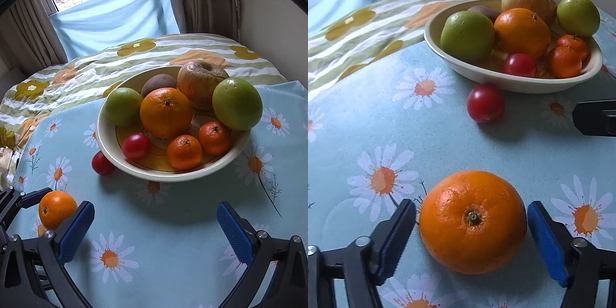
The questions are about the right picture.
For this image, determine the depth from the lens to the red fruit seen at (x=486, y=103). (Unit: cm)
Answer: approx. 14.3cm
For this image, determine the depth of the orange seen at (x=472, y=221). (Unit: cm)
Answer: approx. 8.3cm
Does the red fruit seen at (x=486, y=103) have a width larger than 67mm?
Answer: no
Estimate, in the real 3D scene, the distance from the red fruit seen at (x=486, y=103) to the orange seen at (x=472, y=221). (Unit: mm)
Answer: approx. 90mm
